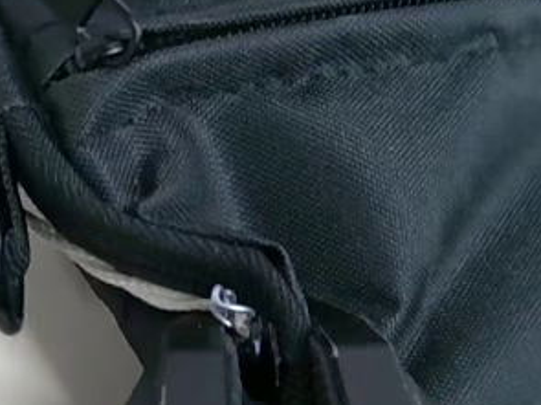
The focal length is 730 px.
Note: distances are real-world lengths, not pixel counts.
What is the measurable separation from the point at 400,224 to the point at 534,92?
0.141 feet

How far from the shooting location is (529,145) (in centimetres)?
12.8

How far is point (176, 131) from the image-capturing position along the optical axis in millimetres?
100

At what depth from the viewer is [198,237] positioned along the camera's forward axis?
3.34 inches

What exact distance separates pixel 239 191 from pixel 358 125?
2.2cm

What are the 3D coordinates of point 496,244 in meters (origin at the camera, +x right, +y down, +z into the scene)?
(0.035, 0.007, 0.118)

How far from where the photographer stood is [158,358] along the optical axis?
0.251ft

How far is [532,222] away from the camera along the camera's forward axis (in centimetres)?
12.3

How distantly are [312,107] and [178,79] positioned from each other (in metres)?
0.020

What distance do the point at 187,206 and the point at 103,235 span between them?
14mm

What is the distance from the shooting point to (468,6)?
0.126 meters

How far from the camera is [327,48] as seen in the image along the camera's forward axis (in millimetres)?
110

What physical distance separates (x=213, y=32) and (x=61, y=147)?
2.8 cm

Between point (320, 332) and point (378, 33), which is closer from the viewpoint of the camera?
point (320, 332)

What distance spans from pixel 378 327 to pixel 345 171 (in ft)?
0.074

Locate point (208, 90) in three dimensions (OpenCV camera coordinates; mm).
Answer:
(-9, -16, 104)

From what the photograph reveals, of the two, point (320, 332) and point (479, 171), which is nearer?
point (320, 332)

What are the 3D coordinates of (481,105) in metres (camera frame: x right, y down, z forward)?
(0.034, -0.016, 0.124)

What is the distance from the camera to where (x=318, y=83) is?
0.111 m

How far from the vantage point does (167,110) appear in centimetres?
10.1
